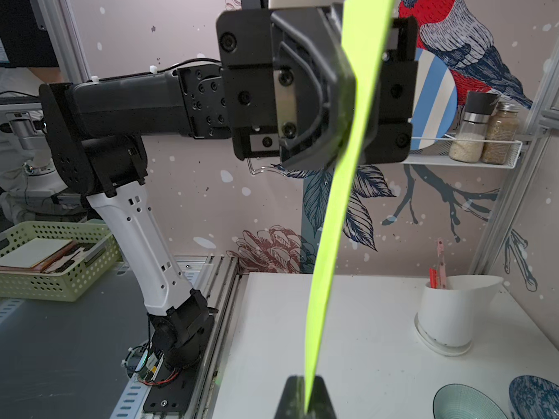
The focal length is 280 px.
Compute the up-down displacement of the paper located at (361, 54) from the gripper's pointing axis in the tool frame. Up 9.3cm
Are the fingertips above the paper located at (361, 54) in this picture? No
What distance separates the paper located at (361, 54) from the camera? 7.1cm
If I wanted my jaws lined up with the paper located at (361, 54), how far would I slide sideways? Right 1.4cm
